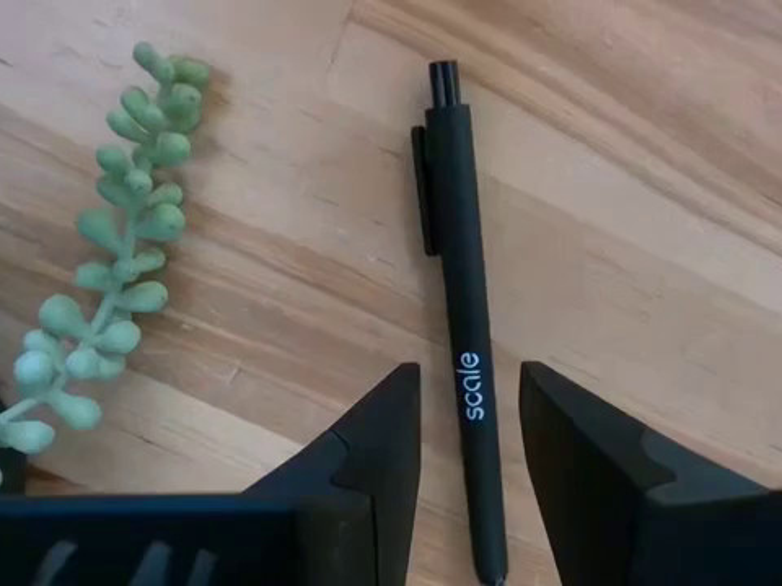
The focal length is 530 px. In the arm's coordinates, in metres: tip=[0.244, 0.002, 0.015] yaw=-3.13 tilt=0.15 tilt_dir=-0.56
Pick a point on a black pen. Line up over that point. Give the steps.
Black pen: at (443, 147)
Where the gripper would land: (481, 349)
Offset right in the picture: about -0.009 m
Offset up in the picture: about 0.047 m
Picture right, in the arm's axes = (cos(yaw), sin(yaw)) = (cos(-3.13), sin(-3.13)) = (-1.000, -0.012)
Picture up, in the arm's axes = (-sin(yaw), cos(yaw)) = (0.012, -1.000)
Move = offset right * picture right + offset up * picture up = -0.009 * (-1.000, -0.012) + 0.047 * (0.012, -1.000) = (0.010, -0.047) m
Goal = tip + move = (0.244, 0.002) + (0.010, -0.047) = (0.254, -0.045) m
Distance to move = sqrt(0.010^2 + (-0.047)^2) = 0.048 m
Lined up already (within 0.02 m)? 0.048 >= 0.02, so no
